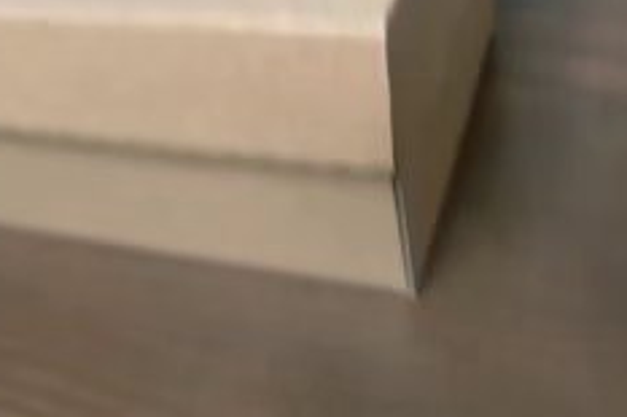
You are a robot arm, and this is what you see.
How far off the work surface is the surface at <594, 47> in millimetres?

0

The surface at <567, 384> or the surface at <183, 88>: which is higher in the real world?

surface at <183, 88>

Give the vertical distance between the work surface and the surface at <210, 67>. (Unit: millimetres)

90

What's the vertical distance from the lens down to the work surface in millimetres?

220

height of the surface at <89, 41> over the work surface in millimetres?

96

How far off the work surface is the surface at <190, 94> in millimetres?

81

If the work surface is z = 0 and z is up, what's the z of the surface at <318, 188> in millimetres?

48

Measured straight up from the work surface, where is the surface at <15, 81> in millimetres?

81

